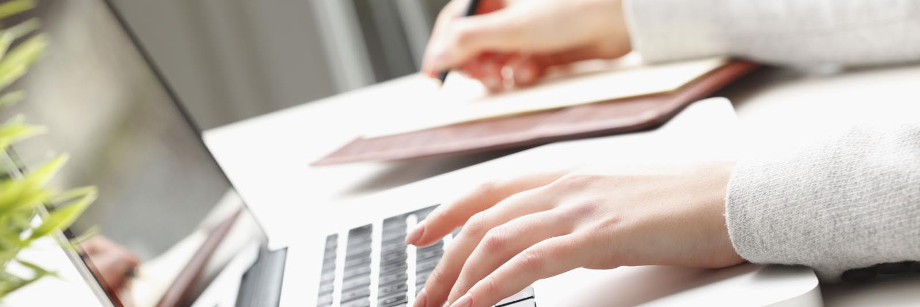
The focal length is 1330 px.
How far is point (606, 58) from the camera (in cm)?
79.9
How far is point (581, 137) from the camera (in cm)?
64.4
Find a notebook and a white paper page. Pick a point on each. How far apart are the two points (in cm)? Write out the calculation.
Notebook: at (544, 114), depth ≈ 68.6 cm
White paper page: at (539, 96), depth ≈ 73.4 cm
Offset across the image ≈ 1.2 cm
Depth offset = 73.4 - 68.6 = 4.8 cm
Total distance = sqrt(offset across the image^2 + depth offset^2) = sqrt(1.2^2 + 4.8^2) = 4.9 cm
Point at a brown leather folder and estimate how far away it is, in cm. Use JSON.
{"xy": [540, 124], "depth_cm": 66.7}
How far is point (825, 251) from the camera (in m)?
0.47
